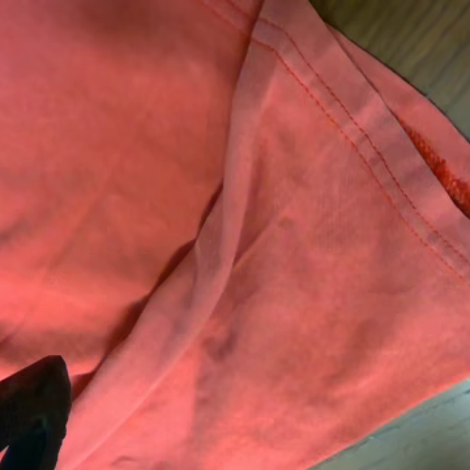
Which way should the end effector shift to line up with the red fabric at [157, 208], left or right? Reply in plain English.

Left, I think.

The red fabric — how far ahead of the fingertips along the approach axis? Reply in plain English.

Approximately 105 millimeters.

